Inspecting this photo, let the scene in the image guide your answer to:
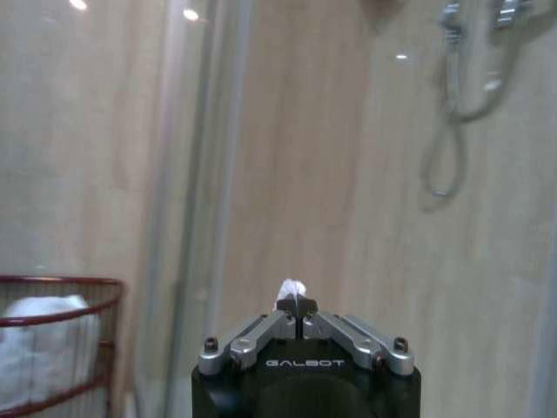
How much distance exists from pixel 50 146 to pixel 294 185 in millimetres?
782

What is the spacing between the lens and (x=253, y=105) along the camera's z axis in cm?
103.6

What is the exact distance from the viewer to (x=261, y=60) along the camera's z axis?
103.3 cm

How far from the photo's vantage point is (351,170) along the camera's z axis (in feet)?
4.282

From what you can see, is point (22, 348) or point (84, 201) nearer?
point (22, 348)

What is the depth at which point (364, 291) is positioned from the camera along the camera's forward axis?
1.187 metres

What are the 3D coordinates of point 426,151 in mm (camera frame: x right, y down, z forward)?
(537, -174, 1034)

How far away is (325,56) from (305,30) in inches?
4.70

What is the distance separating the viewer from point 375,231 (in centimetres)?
117.3

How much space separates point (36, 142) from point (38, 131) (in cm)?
2.1

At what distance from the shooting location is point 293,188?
1.142 m

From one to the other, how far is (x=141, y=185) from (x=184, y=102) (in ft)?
0.783

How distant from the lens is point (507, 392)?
2.556 feet

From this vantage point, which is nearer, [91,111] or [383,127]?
[91,111]

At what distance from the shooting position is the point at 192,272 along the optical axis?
0.819 metres

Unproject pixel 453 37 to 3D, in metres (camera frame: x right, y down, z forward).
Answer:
(0.613, -0.472, 0.992)

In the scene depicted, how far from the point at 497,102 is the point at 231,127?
33.86 inches

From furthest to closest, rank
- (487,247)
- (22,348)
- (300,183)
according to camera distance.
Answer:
(300,183)
(487,247)
(22,348)

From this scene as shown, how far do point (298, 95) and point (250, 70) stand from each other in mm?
211

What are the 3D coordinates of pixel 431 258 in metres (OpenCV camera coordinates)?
(0.525, 0.114, 0.982)

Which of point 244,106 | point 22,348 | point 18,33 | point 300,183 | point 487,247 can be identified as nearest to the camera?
point 22,348

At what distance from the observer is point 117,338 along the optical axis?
0.794 m

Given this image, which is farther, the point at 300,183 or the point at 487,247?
the point at 300,183
